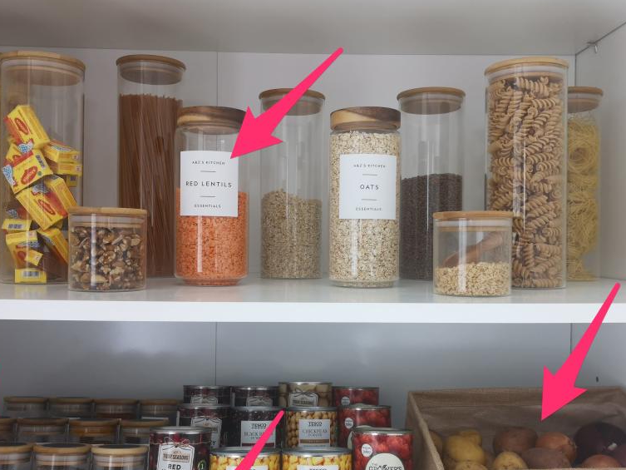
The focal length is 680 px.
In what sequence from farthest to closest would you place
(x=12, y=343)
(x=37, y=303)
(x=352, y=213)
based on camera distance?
(x=12, y=343), (x=352, y=213), (x=37, y=303)

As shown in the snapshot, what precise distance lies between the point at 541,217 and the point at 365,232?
0.86 feet

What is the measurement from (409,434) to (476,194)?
0.54 metres

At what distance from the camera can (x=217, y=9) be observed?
1084 millimetres

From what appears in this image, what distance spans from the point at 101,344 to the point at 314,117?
1.87 ft

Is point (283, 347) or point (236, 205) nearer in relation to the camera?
point (236, 205)

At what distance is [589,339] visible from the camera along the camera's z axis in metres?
1.19

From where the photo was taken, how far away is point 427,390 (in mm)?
1139

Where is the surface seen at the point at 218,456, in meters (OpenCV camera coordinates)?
(-0.12, 0.29, 0.87)

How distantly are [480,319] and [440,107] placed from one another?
0.49m

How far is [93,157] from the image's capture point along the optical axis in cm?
127

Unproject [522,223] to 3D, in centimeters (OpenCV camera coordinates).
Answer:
(30, -2, 99)

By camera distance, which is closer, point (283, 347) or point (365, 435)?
point (365, 435)

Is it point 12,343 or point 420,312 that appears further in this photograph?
point 12,343

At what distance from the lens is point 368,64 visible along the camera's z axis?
50.8 inches

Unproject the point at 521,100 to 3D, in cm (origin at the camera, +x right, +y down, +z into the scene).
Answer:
(31, -20, 100)

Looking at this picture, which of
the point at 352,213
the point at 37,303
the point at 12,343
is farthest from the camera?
the point at 12,343

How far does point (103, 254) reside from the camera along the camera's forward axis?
0.88m

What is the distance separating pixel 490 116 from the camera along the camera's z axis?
104 cm

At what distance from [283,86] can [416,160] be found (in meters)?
0.30

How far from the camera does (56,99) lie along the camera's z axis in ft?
3.48

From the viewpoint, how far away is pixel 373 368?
1252 mm

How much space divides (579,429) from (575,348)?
21cm
